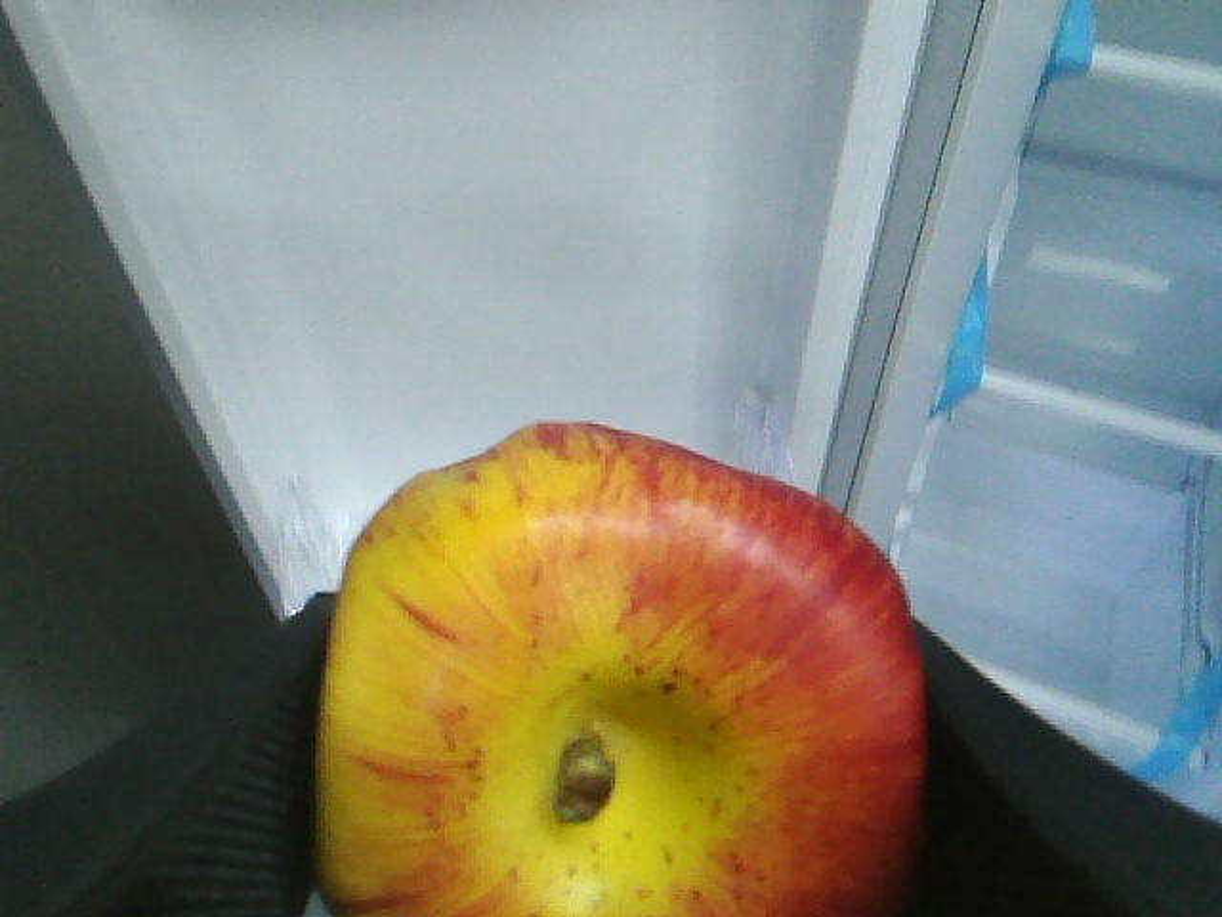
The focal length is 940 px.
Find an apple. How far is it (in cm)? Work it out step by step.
Position in the image: (621, 677)
Edge pixels: (327, 670), (921, 670)
Apparent size = 921 - 327 = 594 px
True size ≈ 5.9 cm
Depth = focal length * true size / apparent size = 940 * 5.9 / 594 = 9.3 cm
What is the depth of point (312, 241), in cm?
42.4
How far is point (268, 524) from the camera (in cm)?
50.5
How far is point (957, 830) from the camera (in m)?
0.084
